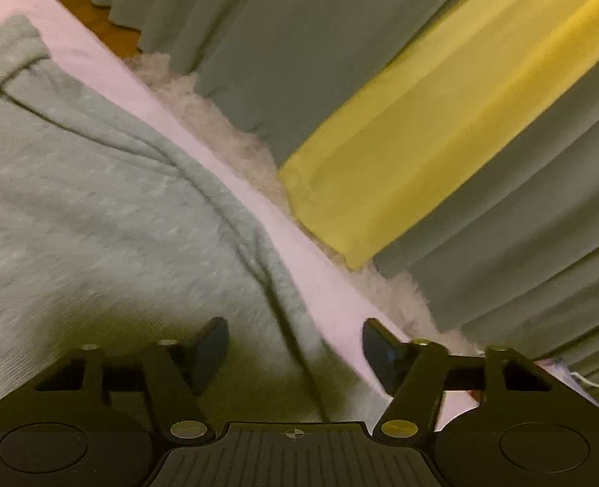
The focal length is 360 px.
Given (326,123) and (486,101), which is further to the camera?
(326,123)

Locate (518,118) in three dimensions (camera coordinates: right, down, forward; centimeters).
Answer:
(44.7, -25.5, 60.2)

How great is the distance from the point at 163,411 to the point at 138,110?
24.7 cm

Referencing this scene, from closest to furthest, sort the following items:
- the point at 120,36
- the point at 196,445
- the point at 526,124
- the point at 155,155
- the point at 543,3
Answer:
the point at 196,445 → the point at 155,155 → the point at 543,3 → the point at 526,124 → the point at 120,36

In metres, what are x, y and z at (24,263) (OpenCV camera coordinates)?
(-0.116, 0.008, 0.118)

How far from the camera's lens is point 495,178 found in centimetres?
72.5

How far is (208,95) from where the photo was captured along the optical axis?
898 millimetres

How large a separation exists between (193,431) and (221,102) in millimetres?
948

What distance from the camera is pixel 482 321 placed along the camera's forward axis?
990 millimetres

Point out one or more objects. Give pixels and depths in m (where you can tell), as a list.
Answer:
- yellow band (460,115)
- white fluffy strip (211,124): 0.919 m

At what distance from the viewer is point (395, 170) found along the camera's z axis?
80.0cm

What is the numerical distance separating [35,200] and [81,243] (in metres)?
0.03

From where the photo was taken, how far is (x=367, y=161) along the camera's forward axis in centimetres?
81.9

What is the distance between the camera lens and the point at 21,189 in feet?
0.42

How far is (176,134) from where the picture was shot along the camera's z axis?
0.861 ft

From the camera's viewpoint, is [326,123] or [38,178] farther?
[326,123]

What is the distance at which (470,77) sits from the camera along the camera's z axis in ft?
2.00

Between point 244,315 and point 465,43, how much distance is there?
0.68 meters
